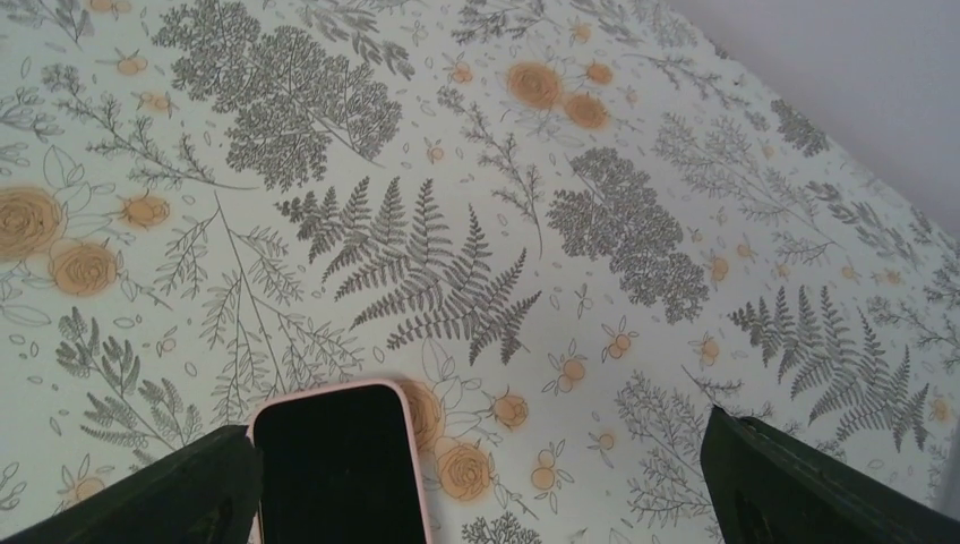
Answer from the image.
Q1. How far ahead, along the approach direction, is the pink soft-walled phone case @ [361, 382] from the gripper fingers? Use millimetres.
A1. 124

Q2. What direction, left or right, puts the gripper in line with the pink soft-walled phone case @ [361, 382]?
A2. left

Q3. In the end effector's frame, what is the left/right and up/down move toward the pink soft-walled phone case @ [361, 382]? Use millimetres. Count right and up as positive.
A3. -66, -81

